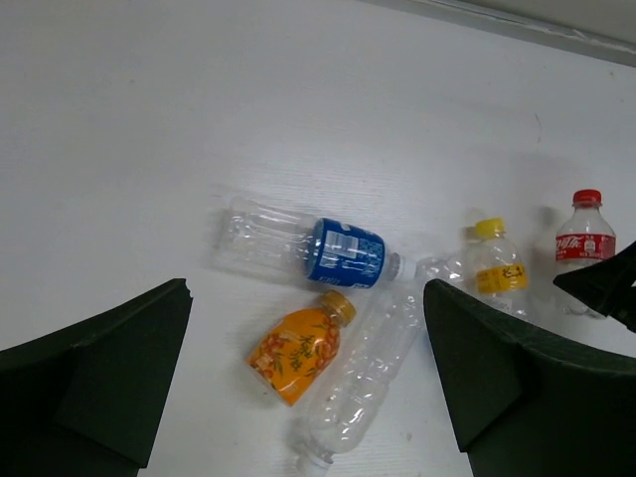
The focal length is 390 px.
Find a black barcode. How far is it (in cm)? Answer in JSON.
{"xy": [343, 245], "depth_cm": 38.5}
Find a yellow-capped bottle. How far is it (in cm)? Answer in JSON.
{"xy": [500, 270], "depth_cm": 45.0}
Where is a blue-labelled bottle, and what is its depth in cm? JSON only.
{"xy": [256, 245], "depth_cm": 42.2}
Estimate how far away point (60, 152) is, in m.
0.381
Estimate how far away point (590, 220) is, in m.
0.458
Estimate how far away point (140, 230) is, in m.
0.393
